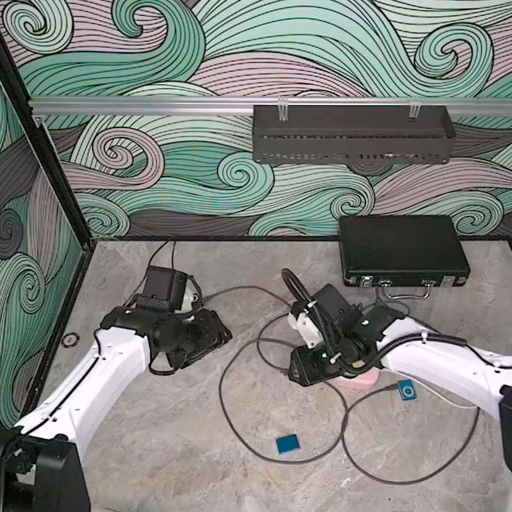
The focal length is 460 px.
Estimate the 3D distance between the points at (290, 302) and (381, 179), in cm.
38.3
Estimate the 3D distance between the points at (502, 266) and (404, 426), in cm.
54.1
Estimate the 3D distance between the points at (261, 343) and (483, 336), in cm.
50.6
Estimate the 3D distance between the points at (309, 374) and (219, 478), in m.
0.271
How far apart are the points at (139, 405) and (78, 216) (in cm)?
55.6
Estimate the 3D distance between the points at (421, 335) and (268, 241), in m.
0.713
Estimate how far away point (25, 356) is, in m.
1.000
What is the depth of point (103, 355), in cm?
54.7
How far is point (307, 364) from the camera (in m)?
0.778
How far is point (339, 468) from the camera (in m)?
0.853
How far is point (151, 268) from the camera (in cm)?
68.6
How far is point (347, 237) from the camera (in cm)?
118.9
